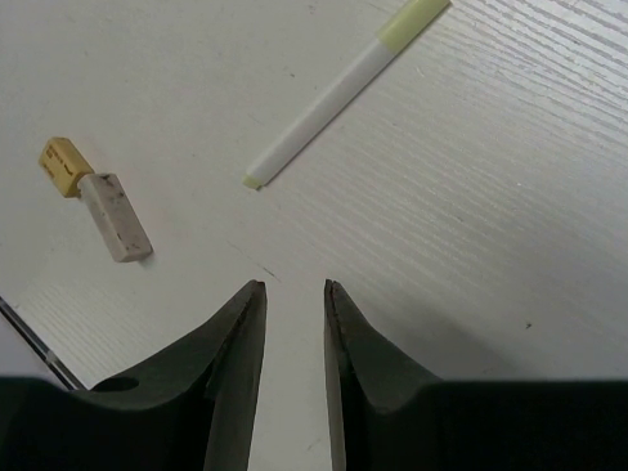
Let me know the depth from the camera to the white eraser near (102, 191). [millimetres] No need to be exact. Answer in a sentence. By my estimate, the white eraser near (102, 191) is 288 millimetres from the camera.
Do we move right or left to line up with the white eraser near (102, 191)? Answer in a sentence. Horizontally, the white eraser near (102, 191) is offset from the gripper to the left.
